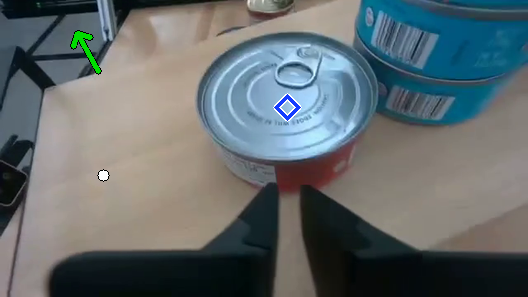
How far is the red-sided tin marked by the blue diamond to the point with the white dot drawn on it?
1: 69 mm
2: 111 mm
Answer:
2
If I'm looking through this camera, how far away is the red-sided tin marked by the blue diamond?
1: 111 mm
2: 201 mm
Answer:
1
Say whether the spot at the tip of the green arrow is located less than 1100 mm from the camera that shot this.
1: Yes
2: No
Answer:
2
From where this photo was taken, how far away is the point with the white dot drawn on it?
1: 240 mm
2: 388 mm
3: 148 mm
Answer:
3
